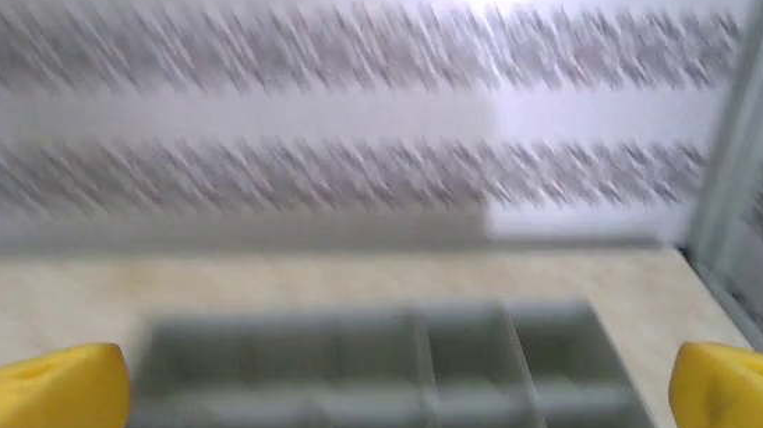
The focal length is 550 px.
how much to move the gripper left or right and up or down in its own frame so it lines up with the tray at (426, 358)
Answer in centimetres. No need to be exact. Right: 2 centimetres and down: 19 centimetres
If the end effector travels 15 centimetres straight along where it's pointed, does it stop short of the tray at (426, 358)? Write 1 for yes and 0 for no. 1
